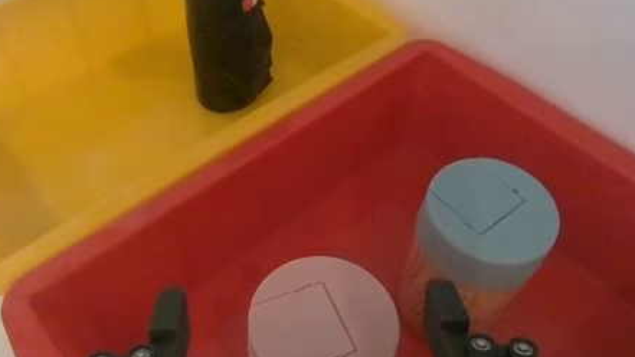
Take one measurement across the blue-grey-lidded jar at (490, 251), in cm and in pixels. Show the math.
Actual size ≈ 4.3 cm
Opposite edges: (416, 235), (541, 263)
Size in the image = √((541 − 416)² + (263 − 235)²) = 128 px
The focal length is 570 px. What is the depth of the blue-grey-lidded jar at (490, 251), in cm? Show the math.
Distance from the camera = focal length × actual size ÷ size in the image = 570 × 4.3 ÷ 128 = 19.1 cm
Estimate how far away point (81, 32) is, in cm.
35.3
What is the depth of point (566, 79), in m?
0.246
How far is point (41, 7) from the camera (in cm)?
32.8
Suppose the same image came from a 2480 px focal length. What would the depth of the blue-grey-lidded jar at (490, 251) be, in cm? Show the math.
Distance from the camera = focal length × actual size ÷ size in the image = 2480 × 4.3 ÷ 128 = 83.3 cm
